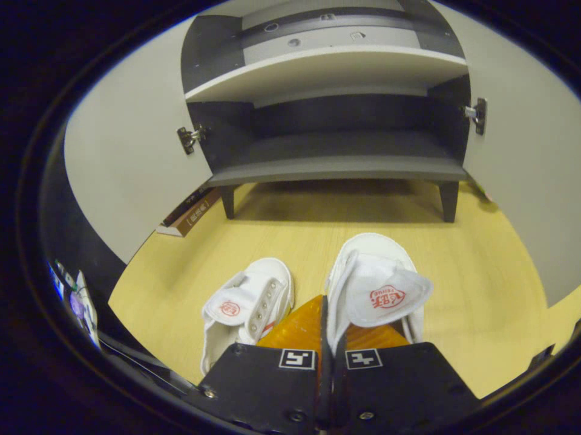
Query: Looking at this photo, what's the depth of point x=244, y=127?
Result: 42.7 cm
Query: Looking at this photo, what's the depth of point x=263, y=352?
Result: 6.3 cm
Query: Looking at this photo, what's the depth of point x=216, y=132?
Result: 35.5 cm
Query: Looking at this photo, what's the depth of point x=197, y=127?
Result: 30.6 cm
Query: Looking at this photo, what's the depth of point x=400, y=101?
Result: 30.2 cm
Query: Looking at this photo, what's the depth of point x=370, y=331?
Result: 7.9 cm
